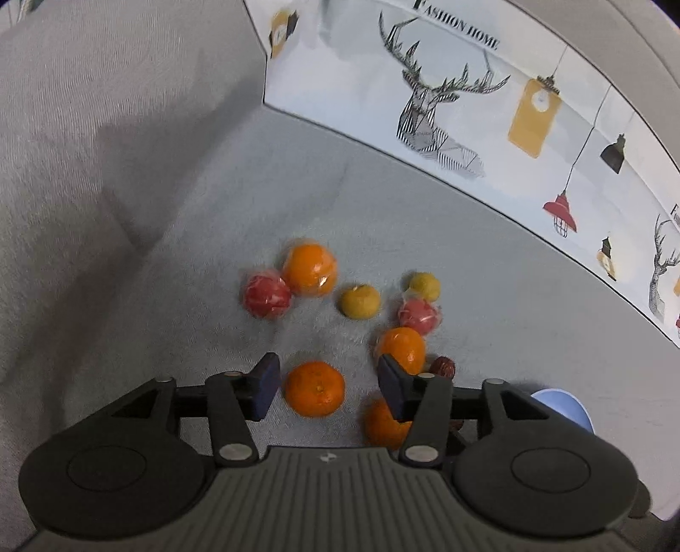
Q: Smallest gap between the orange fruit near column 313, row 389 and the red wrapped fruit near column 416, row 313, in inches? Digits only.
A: 2.6
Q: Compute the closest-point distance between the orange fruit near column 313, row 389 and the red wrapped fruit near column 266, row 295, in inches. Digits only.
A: 1.4
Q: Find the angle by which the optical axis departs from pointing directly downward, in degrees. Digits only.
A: 29
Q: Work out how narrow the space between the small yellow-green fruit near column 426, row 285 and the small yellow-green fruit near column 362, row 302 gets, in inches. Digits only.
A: 1.3
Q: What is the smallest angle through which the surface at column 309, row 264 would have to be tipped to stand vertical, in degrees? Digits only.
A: 72
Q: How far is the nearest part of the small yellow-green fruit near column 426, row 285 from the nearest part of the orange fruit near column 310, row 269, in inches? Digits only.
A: 2.6
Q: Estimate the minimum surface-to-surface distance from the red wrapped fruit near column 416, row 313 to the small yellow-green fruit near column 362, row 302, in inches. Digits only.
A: 0.7
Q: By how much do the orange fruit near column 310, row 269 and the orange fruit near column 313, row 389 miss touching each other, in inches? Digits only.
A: 1.8
